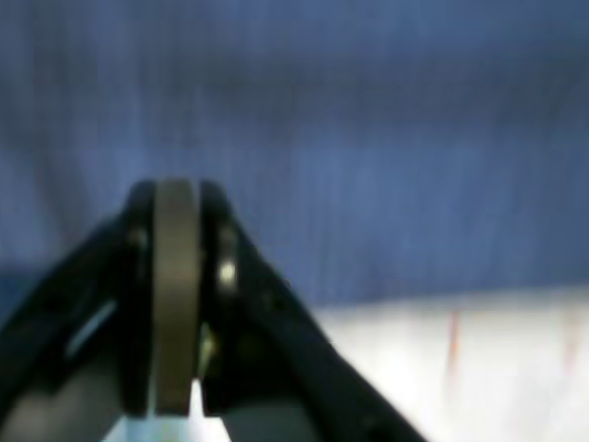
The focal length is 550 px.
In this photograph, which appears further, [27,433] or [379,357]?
[379,357]

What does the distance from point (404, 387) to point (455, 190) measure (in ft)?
0.183

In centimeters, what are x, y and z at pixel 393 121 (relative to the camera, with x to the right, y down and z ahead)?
(2.6, -2.8, 16.6)

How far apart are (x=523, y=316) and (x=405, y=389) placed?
37 mm

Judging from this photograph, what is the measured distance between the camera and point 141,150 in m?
0.151

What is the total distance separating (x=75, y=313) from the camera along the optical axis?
3.09 inches

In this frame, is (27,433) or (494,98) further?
(494,98)

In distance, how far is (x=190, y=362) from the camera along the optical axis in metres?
0.097

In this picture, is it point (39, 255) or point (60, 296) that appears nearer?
point (60, 296)

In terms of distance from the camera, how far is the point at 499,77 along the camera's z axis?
0.176 m

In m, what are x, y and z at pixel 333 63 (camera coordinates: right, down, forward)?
(0.010, -0.045, 0.167)

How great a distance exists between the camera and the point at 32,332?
0.241 feet

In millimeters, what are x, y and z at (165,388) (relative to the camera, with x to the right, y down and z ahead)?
(-24, 31, 97)

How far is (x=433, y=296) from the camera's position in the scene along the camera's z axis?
156mm

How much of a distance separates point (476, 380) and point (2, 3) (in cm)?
17.0

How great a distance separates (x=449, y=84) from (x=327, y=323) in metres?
0.078

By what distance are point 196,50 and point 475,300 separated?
0.104 meters

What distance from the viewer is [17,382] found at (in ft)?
0.208

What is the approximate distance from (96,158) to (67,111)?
0.017 meters

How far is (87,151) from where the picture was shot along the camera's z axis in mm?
148

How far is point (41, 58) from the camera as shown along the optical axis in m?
0.152
